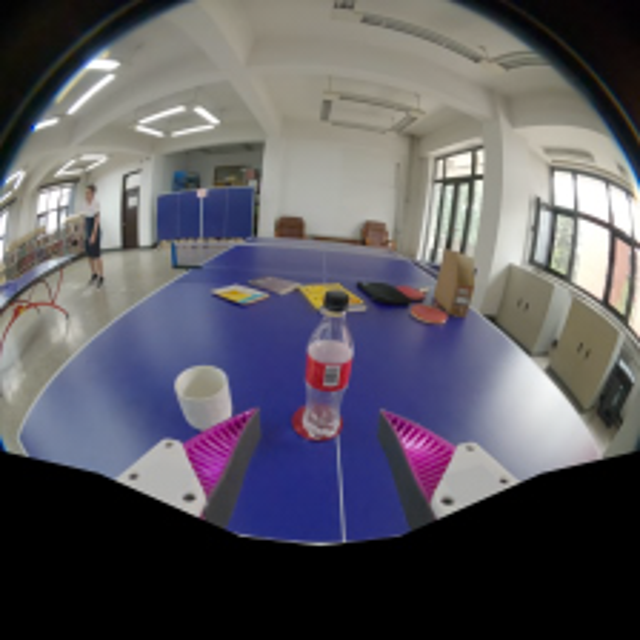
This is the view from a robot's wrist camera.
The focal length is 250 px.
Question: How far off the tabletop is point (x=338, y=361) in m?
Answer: Roughly 0.167 m.

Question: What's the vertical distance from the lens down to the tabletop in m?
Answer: Roughly 0.347 m.

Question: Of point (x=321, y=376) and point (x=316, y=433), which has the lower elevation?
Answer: Point (x=316, y=433).

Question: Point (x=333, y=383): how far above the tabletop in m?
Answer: Roughly 0.133 m.

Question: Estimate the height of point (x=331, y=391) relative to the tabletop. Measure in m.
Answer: Roughly 0.119 m.

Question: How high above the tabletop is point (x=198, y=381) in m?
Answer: Roughly 0.063 m.

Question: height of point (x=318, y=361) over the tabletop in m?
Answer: Roughly 0.164 m.

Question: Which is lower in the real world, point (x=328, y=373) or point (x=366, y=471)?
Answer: Point (x=366, y=471).

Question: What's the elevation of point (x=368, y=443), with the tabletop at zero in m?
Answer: Roughly 0.000 m.

